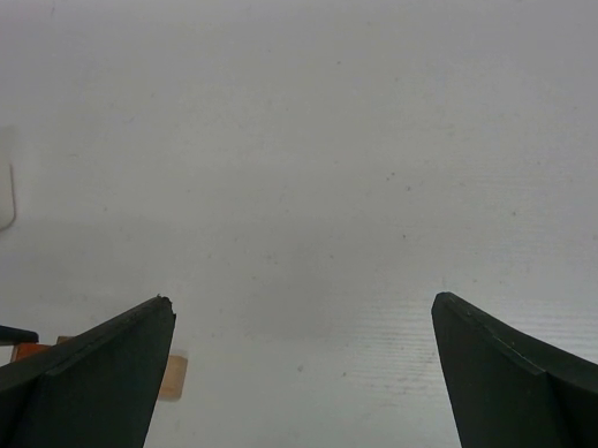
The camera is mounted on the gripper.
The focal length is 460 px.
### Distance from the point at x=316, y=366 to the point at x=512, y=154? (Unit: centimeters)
~23.5 centimeters

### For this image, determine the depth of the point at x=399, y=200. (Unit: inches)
~14.7 inches

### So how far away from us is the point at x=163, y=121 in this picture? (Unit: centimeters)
~46.2 centimeters

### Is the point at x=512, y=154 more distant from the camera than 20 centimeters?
Yes

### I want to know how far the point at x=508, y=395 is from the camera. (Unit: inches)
~3.4 inches

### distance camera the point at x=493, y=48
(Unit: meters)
~0.424 meters

